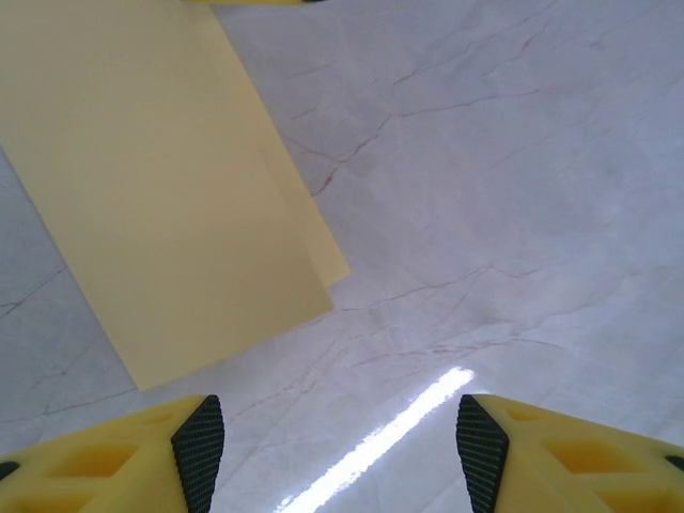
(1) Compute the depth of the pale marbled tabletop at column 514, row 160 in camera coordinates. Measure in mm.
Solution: roughly 215 mm
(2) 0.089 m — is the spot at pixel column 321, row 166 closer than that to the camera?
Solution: nope
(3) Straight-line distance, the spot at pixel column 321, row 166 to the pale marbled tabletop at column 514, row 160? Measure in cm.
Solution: roughly 10.3 cm
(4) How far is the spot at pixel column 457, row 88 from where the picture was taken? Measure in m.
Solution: roughly 0.210 m
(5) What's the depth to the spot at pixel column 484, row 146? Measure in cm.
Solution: roughly 21.1 cm
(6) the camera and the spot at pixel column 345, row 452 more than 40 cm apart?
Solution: nope
